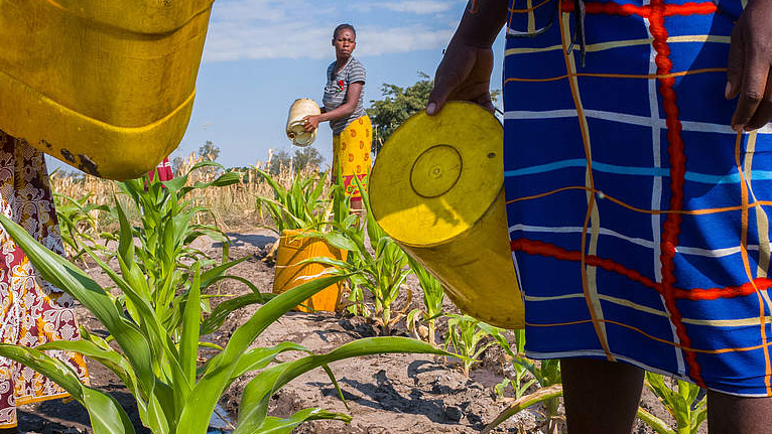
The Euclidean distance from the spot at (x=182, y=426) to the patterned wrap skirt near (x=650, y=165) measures 2 feet.
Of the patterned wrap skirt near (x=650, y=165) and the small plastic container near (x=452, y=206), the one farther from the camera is the small plastic container.
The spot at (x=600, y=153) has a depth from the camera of 5 feet.
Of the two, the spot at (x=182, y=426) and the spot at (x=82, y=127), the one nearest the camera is the spot at (x=182, y=426).
